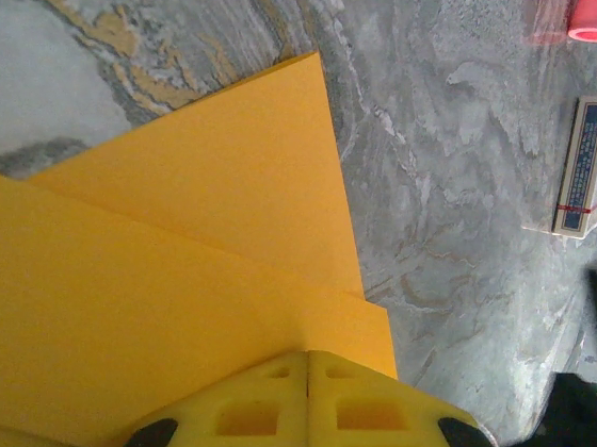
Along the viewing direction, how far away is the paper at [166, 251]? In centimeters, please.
Around 6.3 cm.
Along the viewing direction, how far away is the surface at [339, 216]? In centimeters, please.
Around 9.4 cm.
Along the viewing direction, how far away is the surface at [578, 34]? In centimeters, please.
Around 21.0 cm.
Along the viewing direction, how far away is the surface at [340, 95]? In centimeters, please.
Around 8.8 cm.
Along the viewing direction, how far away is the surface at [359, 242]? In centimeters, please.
Around 10.5 cm.
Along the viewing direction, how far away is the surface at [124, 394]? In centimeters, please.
Around 6.1 cm.
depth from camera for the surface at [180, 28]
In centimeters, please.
Around 5.9 cm.
